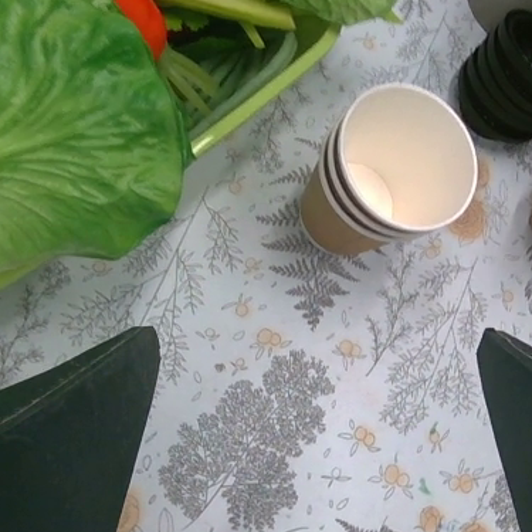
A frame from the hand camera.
[request] To tow the cup further from the centre of the photo, which side of it should the rope be tied to, right or left?
[reply] right
[request] Someone sees this photo reflected in a mirror. Which half, left or right, should they look at to find the cup?
[reply] left
